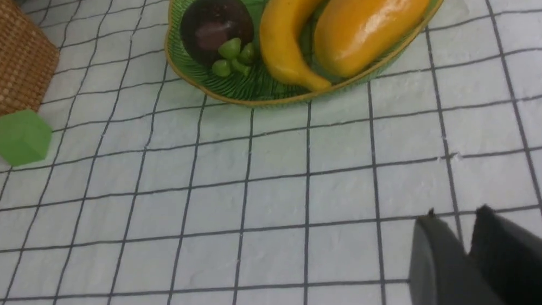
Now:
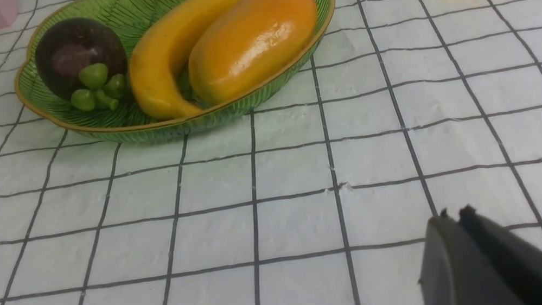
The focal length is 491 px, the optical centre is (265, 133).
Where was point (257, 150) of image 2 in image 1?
[375, 116]
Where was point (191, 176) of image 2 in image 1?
[317, 139]
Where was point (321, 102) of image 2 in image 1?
[434, 68]
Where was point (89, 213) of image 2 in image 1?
[237, 167]
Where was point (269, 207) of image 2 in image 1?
[387, 171]
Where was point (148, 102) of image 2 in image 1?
[278, 71]
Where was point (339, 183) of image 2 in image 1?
[450, 153]
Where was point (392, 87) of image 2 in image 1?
[504, 54]
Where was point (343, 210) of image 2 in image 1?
[453, 178]
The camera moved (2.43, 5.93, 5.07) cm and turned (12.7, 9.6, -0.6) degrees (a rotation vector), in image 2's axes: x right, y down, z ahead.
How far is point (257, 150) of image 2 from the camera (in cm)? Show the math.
Same point in image 1: (375, 116)
Lens distortion: small
With the camera's turn undone = (375, 116) rotated by (-12.7, -9.6, 0.6) degrees = (291, 226)
Disparity in y = 226 - 150 = 76 px
Pixels from centre = 226 - 133 = 93 px
Depth = (focal length * move down - pixels from centre * move ahead) / disparity = (491 * 5.93 - 93 * 5.07) / 76 = (2911.63 - 471.51) / 76 = 2440.12 / 76 = 32.1 cm
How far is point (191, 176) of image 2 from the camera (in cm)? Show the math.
Same point in image 1: (317, 139)
Lens distortion: small
With the camera's turn undone = (317, 139) rotated by (-12.7, -9.6, 0.6) degrees = (234, 250)
Disparity in y = 250 - 176 = 74 px
Pixels from centre = 250 - 133 = 117 px
Depth = (focal length * move down - pixels from centre * move ahead) / disparity = (491 * 5.93 - 117 * 5.07) / 74 = (2911.63 - 593.19) / 74 = 2318.44 / 74 = 31.3 cm
